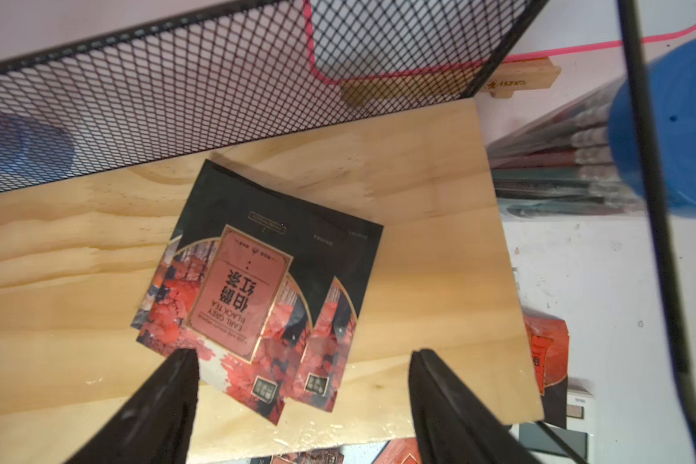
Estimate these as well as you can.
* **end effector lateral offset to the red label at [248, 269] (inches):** 1.3 to the left
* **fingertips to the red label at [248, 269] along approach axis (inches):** 2.3
